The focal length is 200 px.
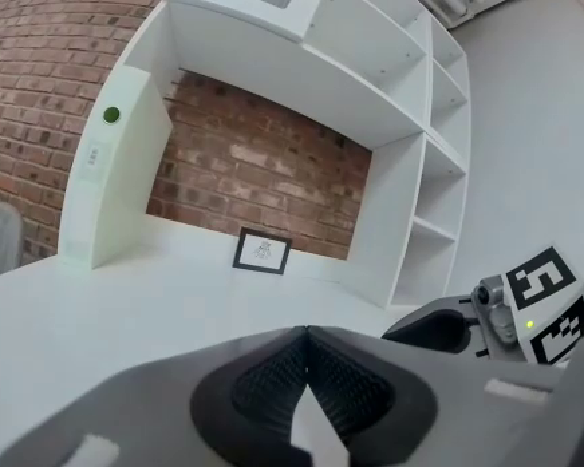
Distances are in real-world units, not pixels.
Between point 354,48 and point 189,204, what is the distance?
784mm

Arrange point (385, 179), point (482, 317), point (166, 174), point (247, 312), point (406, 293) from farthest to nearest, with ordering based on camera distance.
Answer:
point (406, 293), point (385, 179), point (166, 174), point (247, 312), point (482, 317)

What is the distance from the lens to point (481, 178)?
77.7 centimetres

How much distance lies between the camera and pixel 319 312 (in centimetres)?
38.1

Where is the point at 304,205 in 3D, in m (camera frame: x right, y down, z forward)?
(0.044, -0.099, 0.702)

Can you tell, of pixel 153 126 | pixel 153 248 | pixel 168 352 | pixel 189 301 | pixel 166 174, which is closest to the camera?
pixel 168 352

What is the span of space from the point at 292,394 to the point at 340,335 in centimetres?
3.8

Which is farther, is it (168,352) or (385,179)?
(385,179)

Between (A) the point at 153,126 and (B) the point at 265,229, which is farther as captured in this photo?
(B) the point at 265,229

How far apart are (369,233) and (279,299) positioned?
0.37 meters

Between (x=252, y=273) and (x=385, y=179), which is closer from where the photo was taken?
(x=252, y=273)

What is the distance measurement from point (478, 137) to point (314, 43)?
1.01 m

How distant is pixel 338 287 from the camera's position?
618 mm

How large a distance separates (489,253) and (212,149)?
1231 mm

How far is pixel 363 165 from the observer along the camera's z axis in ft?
2.53

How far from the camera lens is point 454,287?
0.82 metres

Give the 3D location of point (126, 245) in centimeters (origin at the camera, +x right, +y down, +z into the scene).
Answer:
(-36.2, 2.8, 37.9)

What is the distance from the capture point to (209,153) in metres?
0.57

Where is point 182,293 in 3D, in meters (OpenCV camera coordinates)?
(-0.176, 0.097, 0.300)

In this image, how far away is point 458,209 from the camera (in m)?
0.57

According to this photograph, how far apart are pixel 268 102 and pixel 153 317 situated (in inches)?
26.81

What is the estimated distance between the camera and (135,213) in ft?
1.30

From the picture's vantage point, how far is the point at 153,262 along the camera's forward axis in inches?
14.89
